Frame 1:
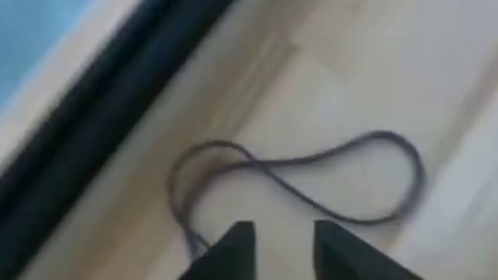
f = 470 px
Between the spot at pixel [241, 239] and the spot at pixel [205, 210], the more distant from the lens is the spot at pixel [205, 210].
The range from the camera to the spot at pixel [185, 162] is 0.162 metres.
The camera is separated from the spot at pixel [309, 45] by 0.171 metres.
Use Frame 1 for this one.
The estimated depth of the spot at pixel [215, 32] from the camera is 0.173 metres.
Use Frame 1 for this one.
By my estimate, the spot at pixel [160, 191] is 0.160 metres from the camera.
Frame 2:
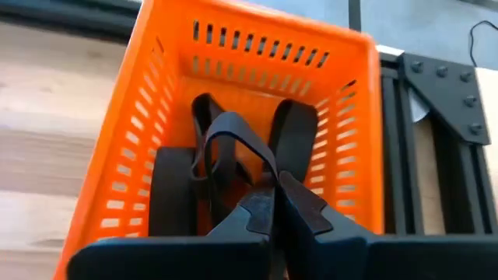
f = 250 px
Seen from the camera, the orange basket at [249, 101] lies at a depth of 0.164 metres.
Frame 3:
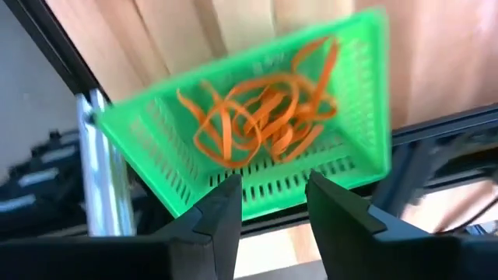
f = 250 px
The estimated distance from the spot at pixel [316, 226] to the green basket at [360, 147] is 0.115 metres.
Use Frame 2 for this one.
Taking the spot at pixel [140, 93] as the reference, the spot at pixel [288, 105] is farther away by 0.039 metres.
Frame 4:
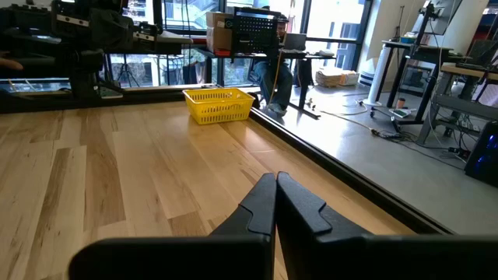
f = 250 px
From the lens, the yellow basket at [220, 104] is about 0.581 metres away.
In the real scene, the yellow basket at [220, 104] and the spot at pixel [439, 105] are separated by 2.946 metres, point to point.
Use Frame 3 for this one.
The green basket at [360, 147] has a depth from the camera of 0.188 metres.
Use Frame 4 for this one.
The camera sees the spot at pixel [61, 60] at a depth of 0.577 metres.
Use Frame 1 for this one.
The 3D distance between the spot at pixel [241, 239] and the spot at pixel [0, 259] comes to 0.094 metres.
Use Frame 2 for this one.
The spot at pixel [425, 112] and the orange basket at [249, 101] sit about 0.119 metres from each other.
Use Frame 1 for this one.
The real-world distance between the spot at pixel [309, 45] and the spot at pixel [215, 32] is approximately 0.034 metres.
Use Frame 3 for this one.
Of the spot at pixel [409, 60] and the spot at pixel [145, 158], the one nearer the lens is the spot at pixel [145, 158].
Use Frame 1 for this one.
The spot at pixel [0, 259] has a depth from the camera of 0.143 metres.
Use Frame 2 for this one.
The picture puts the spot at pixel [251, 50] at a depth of 0.138 metres.
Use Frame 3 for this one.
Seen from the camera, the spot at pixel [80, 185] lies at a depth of 0.267 metres.
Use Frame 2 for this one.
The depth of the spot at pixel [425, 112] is 0.170 metres.
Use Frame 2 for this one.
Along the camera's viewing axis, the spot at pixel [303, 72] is 0.149 metres out.
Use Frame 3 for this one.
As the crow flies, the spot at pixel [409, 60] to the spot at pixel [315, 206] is 0.159 metres.
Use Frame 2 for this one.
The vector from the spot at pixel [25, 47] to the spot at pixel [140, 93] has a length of 0.104 metres.
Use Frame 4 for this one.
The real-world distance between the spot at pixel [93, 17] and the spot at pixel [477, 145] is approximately 2.846 metres.
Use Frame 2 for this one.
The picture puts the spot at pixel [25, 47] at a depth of 0.150 metres.
